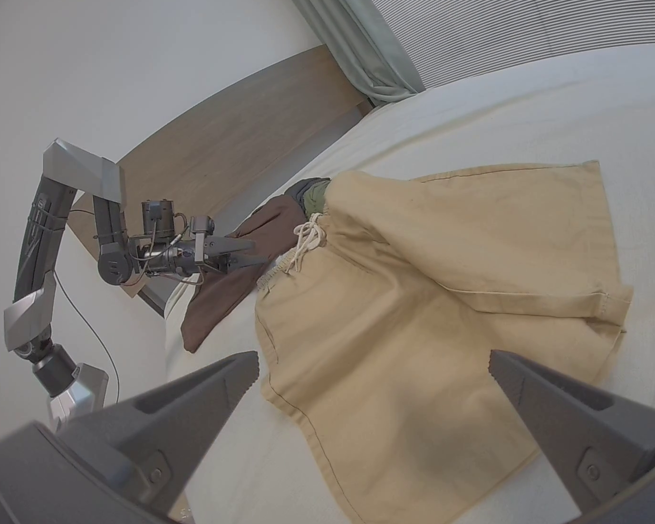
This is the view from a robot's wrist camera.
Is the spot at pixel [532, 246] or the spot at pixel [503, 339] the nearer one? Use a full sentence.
Comparing the spot at pixel [532, 246] and the spot at pixel [503, 339], the smaller distance from the camera belongs to the spot at pixel [503, 339].
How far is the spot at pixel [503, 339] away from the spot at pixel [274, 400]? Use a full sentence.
A string stretched from the spot at pixel [503, 339] to the spot at pixel [274, 400] would measure 204 mm.
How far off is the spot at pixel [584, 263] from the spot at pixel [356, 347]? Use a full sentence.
As the crow flies, the spot at pixel [356, 347] to the spot at pixel [584, 263] is 213 mm.
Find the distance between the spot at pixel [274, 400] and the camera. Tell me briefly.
The depth of the spot at pixel [274, 400] is 223 mm.
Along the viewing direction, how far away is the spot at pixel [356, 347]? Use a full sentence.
From the viewpoint of this photo, the spot at pixel [356, 347] is 222 mm away.
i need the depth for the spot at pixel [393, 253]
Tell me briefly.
The spot at pixel [393, 253] sits 270 mm from the camera.
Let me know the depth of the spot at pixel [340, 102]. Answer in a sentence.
The distance from the camera to the spot at pixel [340, 102] comes out to 1107 mm.
